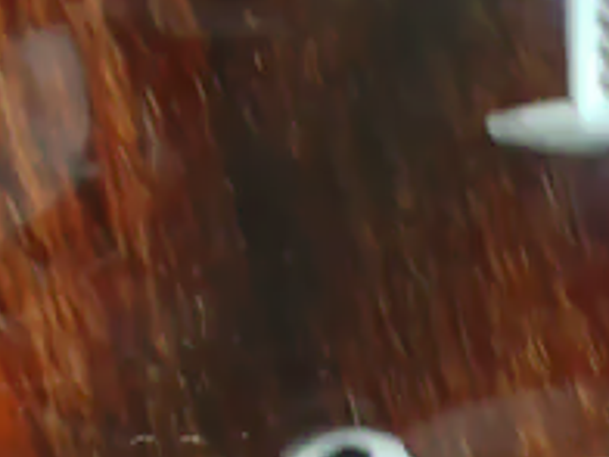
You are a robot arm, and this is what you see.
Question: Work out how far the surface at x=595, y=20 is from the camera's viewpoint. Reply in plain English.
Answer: About 0.220 metres.

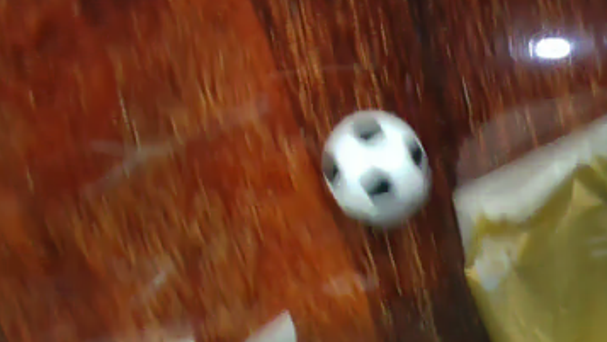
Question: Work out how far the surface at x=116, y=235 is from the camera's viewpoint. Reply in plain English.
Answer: About 0.283 metres.

